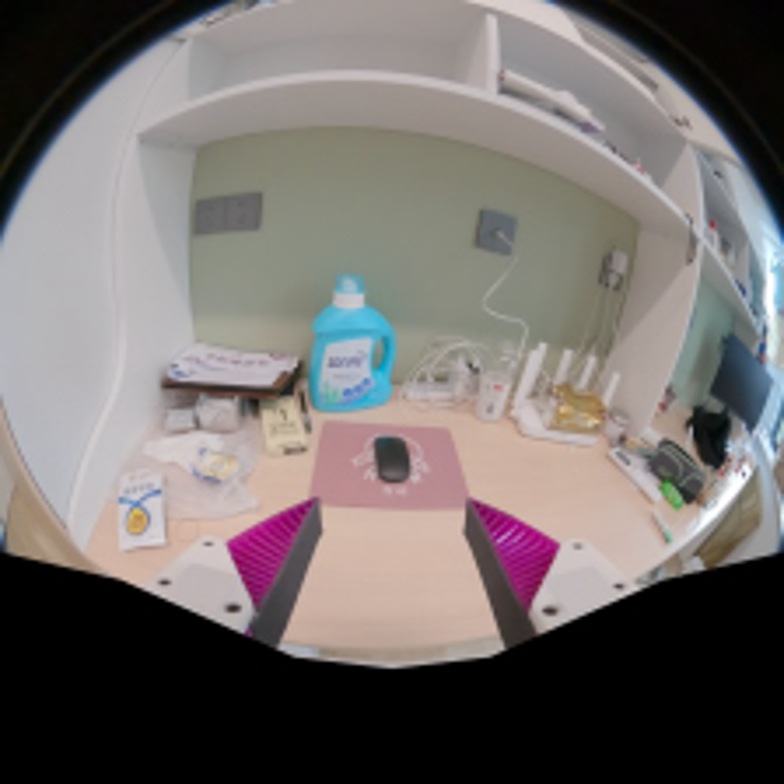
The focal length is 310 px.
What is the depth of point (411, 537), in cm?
40.9
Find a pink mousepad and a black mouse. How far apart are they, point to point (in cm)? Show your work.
Pink mousepad: pixel (344, 474), depth ≈ 49.9 cm
Black mouse: pixel (393, 463), depth ≈ 50.9 cm
Offset across the image ≈ 8.4 cm
Depth offset = 50.9 - 49.9 = 1.0 cm
Distance = √(offset across the image² + depth offset²) = √(8.4² + 1.0²) = 8.5 cm
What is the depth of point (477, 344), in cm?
66.5
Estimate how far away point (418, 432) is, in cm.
62.2
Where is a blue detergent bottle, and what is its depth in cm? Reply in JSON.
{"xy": [341, 376], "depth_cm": 60.0}
